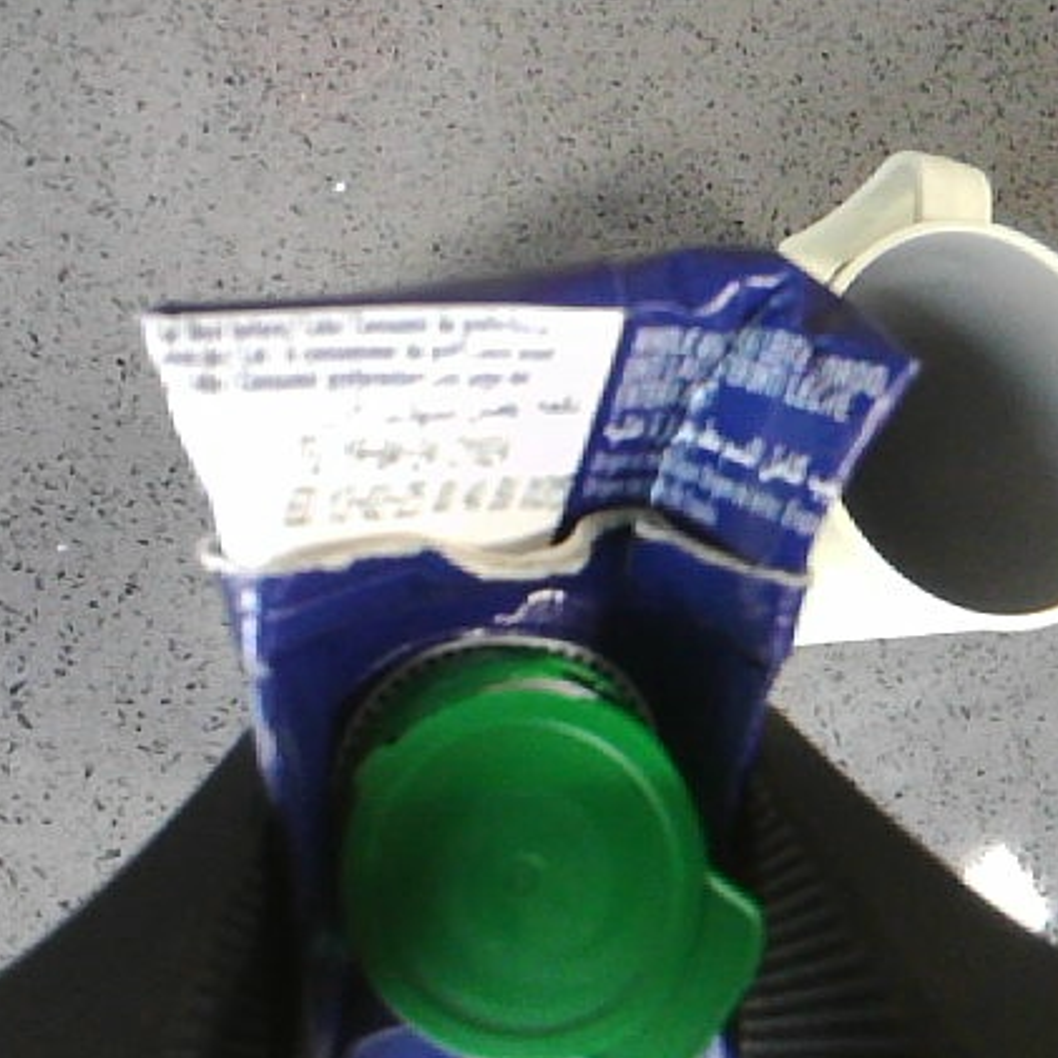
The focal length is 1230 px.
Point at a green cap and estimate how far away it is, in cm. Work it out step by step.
Location: (539, 913)
Opposite edges: (370, 979), (688, 795)
Size in the image = √((688 − 370)² + (979 − 795)²) = 367 px
True size ≈ 2.6 cm
Distance = focal length × true size / size in the image = 1230 × 2.6 / 367 = 8.7 cm
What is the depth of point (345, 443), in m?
0.09
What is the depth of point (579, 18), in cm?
36.3
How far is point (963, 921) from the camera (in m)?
0.08
